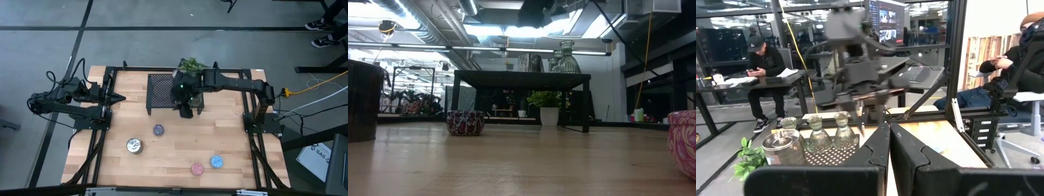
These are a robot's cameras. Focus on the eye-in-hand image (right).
How far to the left or right of where the gripper is pointing is the silver holder @ <782, 147>? Measure in cm. Just the number. Use signs: + is right. -18.8
From the hand camera, give the silver holder @ <782, 147>'s vertical offset from the gripper centerline. Measure in cm. Just the number. Count up as positive. -15.3
Question for the scene: gripper goes 32 centimetres ahead in its facing direction — is the silver holder @ <782, 147> still beyond it? nope
